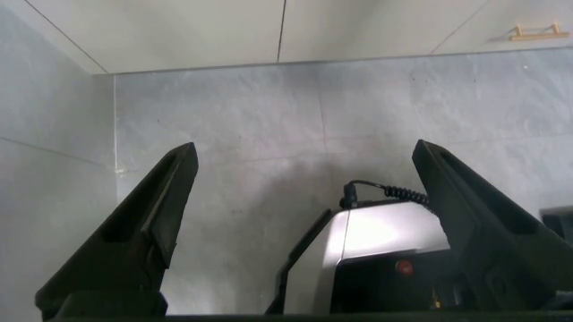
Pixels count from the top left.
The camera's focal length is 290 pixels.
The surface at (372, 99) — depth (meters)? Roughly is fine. It's about 0.86 m away.
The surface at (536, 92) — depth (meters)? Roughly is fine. It's about 0.92 m away.
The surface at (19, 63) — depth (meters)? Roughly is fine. It's about 0.48 m away.
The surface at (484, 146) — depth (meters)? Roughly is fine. It's about 0.87 m away.
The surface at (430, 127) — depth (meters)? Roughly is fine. It's about 0.86 m away.
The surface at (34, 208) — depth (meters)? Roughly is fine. It's about 0.49 m away.
